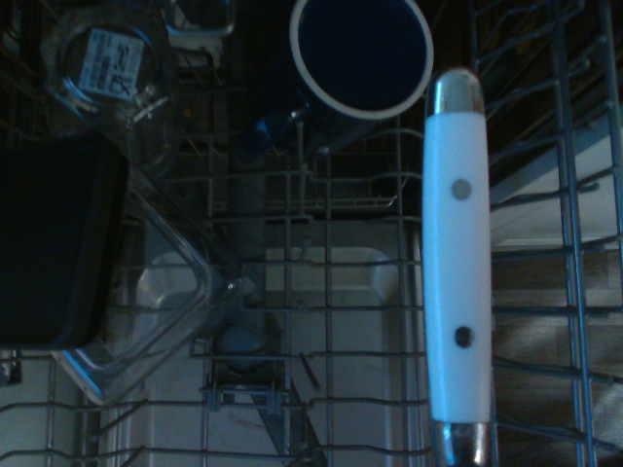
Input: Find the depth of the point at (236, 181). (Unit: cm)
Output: approximately 41.4 cm
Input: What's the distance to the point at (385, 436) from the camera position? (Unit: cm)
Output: approximately 77.7 cm
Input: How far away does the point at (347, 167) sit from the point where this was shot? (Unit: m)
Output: approximately 0.748 m
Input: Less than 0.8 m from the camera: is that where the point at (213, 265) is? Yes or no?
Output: yes
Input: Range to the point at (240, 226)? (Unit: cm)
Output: approximately 40.6 cm
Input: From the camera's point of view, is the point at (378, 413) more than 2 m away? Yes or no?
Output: no
